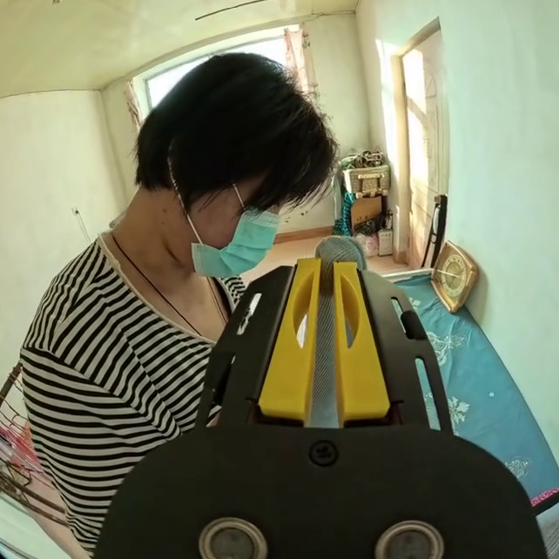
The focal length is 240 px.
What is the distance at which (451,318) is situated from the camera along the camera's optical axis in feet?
5.091

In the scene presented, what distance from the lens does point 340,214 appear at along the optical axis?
3662 millimetres

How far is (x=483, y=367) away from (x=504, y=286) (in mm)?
547

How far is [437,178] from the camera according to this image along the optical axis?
1.818 m

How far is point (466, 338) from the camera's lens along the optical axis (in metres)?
1.376

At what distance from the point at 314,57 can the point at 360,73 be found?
0.765m

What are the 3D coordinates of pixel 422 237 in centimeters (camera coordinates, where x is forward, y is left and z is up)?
(246.6, -163.8, 48.5)

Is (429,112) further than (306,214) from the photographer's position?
No

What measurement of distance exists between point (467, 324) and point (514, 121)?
4.652 feet

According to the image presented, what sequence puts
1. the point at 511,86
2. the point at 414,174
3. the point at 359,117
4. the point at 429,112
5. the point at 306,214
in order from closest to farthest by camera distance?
the point at 511,86
the point at 429,112
the point at 414,174
the point at 359,117
the point at 306,214

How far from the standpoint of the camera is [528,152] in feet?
2.134

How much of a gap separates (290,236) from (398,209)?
2.286 meters

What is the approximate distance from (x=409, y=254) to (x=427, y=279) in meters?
1.228

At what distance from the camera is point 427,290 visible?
1.852 meters

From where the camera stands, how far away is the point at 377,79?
2.404 m

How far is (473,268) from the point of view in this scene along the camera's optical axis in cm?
134.4

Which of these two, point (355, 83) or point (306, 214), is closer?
point (355, 83)

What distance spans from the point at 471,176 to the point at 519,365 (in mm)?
1284

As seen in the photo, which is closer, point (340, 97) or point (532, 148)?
point (532, 148)

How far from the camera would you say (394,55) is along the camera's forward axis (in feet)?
5.838

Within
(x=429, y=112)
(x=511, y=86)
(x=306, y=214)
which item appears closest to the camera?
(x=511, y=86)

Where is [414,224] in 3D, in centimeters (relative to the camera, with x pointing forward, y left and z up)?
(271.5, -167.8, 69.9)

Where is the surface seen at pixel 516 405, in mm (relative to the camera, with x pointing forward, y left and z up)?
(867, -1334, -783)
